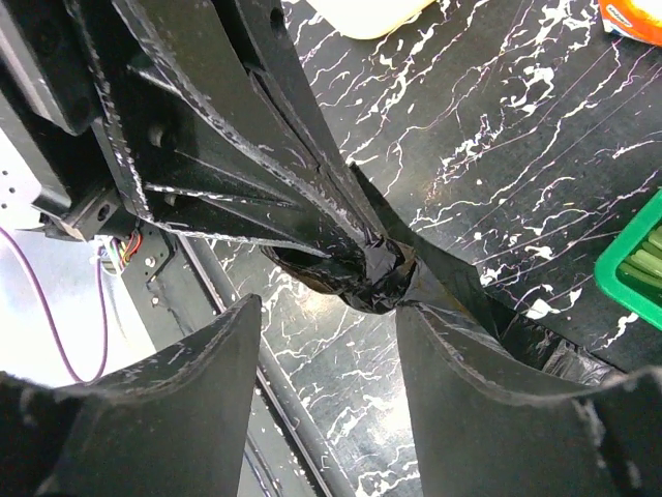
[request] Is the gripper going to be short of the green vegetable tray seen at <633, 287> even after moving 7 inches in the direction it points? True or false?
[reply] false
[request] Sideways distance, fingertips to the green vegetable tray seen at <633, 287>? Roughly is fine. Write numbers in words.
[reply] eight inches to the right
